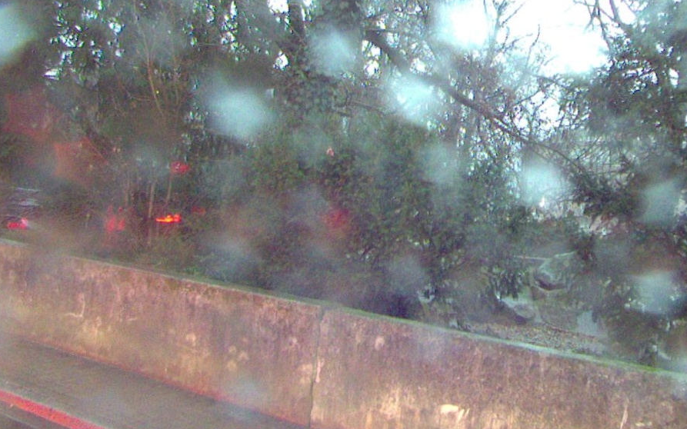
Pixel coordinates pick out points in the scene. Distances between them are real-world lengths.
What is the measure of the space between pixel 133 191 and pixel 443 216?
4158 mm

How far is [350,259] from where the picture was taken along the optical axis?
629 centimetres

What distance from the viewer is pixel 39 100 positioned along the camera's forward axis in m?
11.0

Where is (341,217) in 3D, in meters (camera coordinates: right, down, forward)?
(0.00, 0.03, 6.35)

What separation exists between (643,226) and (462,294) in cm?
152

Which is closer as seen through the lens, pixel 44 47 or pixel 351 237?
pixel 351 237

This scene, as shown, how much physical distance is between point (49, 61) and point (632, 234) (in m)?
6.56

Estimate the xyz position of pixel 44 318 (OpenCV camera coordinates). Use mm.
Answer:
(-2609, 897, 7064)

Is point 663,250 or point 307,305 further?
point 307,305

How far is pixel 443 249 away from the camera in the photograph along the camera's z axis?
19.7 ft

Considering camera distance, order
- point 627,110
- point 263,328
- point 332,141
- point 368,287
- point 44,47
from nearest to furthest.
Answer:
point 627,110
point 263,328
point 368,287
point 332,141
point 44,47

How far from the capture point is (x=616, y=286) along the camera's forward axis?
5565mm

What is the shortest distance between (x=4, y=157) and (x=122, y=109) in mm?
1787

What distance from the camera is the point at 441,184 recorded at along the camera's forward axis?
19.7ft

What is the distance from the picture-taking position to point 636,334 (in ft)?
17.9

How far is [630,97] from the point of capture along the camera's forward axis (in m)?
5.62

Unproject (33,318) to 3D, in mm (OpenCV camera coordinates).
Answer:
(-2740, 909, 7172)

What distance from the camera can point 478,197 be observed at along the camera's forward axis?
611 centimetres

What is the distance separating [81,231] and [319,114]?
3.28m

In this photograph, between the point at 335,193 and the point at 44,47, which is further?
the point at 44,47

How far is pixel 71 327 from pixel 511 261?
3.83 m

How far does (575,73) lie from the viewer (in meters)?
5.84

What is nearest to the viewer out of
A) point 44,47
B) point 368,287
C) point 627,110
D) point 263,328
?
point 627,110
